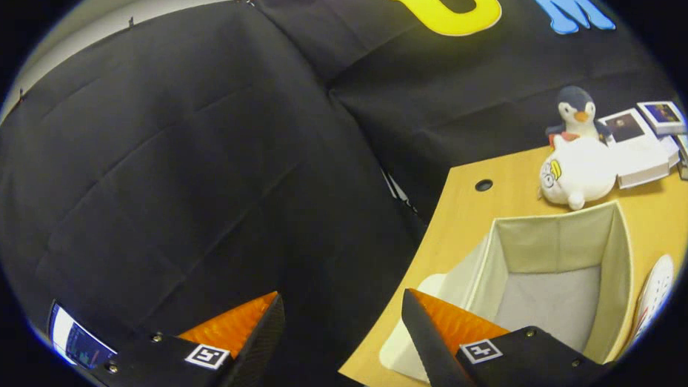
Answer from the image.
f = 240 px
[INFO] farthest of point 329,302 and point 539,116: Point 329,302.
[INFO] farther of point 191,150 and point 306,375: Point 306,375.
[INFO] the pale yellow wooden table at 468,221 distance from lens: 595 millimeters.
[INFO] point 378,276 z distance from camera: 963 millimeters.
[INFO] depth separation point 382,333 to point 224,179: 172 millimeters.
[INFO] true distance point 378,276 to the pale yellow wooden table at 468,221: 523 millimeters.
